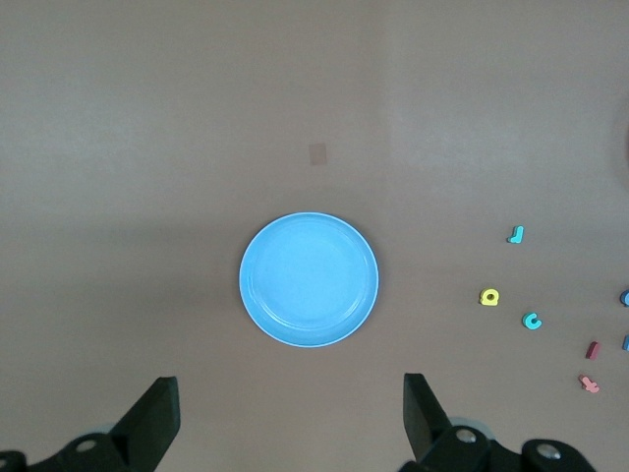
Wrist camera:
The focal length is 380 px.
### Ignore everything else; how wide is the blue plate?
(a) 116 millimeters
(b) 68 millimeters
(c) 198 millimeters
c

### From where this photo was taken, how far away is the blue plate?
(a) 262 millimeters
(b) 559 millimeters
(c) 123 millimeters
b

